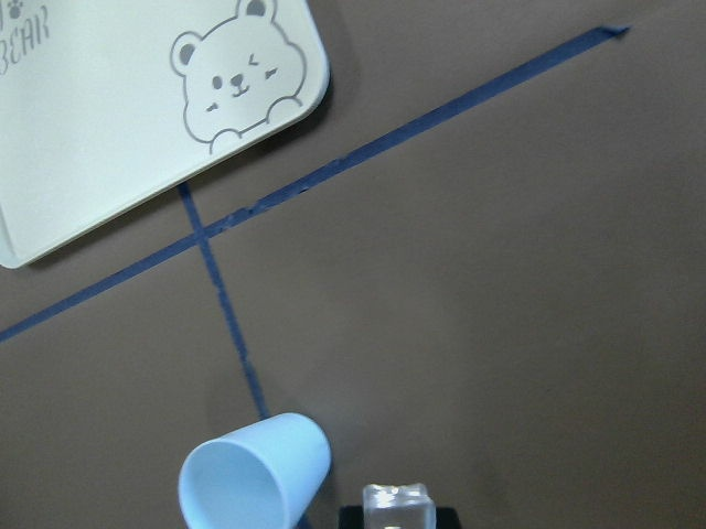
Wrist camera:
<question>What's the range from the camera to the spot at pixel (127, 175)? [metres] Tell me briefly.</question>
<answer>About 0.425 meters from the camera.</answer>
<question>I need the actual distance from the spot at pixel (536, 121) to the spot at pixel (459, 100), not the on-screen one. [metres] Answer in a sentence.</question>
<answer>I get 0.049 meters.</answer>
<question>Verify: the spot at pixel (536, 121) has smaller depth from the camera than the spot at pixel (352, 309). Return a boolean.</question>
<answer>True</answer>
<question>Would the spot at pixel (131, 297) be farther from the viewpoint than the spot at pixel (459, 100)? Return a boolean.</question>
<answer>True</answer>
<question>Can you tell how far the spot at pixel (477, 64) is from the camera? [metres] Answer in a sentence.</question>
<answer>I'd say 0.315 meters.</answer>
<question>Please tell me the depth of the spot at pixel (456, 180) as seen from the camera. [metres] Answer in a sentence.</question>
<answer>That's 0.324 meters.</answer>
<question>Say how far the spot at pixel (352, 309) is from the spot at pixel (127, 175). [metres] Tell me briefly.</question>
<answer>~0.226 meters</answer>
